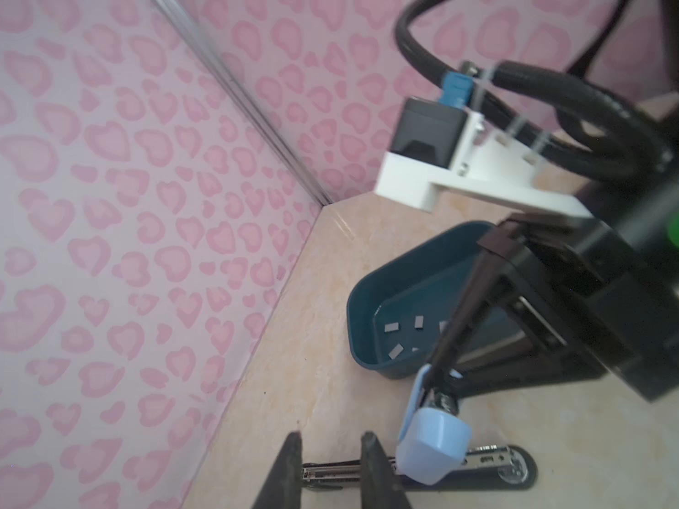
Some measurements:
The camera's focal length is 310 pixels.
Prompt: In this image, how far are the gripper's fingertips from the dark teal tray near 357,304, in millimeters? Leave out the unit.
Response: 418

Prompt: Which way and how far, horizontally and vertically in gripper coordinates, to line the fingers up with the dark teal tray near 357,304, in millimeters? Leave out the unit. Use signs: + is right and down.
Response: 53, 183

